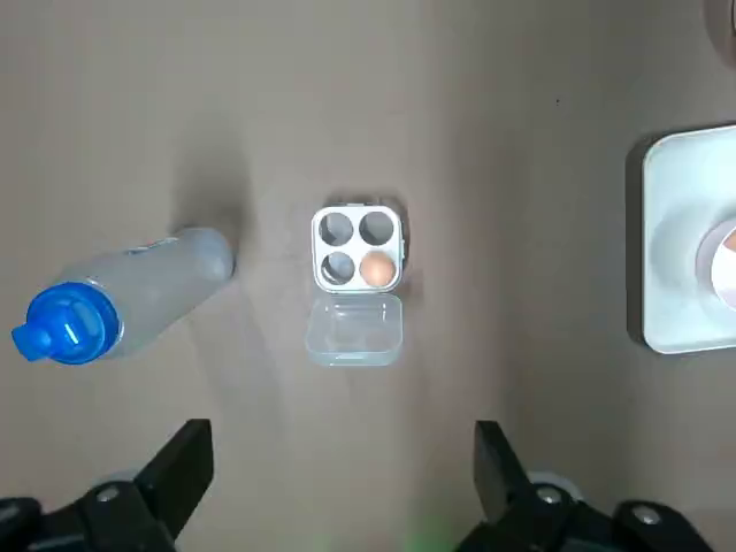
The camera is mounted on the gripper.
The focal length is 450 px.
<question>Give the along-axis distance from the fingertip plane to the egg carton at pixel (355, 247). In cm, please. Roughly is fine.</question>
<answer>roughly 38 centimeters</answer>
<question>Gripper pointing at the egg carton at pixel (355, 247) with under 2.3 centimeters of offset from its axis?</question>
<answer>nope</answer>
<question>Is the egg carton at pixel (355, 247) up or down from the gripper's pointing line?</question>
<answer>up</answer>
